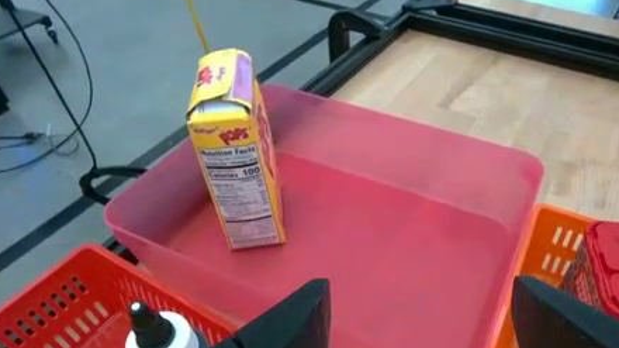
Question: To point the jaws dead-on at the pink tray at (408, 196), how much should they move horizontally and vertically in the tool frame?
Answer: It's 1.7 centimetres right and 6.7 centimetres down in the gripper's frame.

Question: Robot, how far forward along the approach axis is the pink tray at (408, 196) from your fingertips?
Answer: 28.2 centimetres along the approach axis.

